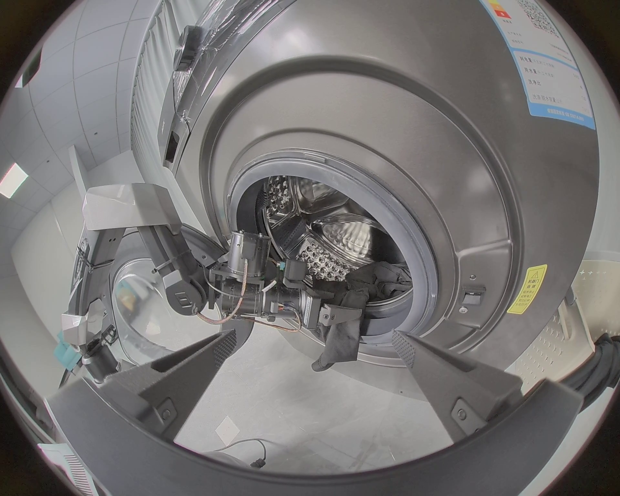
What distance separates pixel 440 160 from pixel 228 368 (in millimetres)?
939

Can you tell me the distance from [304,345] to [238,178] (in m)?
0.49

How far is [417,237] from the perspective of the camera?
0.365 ft

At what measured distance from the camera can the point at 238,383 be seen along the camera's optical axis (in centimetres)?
55.0

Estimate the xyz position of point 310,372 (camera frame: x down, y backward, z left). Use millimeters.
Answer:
(444, -515, -1)

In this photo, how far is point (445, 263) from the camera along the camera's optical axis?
0.361ft

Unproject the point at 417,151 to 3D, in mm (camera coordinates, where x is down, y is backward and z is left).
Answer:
(-59, -82, -65)

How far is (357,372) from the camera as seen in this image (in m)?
0.39

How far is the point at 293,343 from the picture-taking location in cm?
56.5

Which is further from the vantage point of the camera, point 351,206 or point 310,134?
point 351,206

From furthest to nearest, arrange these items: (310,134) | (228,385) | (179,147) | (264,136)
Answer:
(228,385), (179,147), (264,136), (310,134)

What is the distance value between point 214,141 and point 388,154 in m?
0.21

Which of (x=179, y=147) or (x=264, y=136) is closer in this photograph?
(x=264, y=136)

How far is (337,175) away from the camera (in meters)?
0.12

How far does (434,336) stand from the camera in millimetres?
164

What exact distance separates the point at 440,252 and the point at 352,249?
0.44 meters

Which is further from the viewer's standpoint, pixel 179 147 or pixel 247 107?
pixel 179 147

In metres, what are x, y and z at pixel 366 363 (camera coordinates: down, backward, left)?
(0.257, -0.319, -0.125)

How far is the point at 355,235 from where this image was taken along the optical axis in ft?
1.68

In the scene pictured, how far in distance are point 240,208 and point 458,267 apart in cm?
26.9

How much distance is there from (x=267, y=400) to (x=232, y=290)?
562mm

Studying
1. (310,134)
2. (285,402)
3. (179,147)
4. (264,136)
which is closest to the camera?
(310,134)

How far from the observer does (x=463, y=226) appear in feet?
0.29
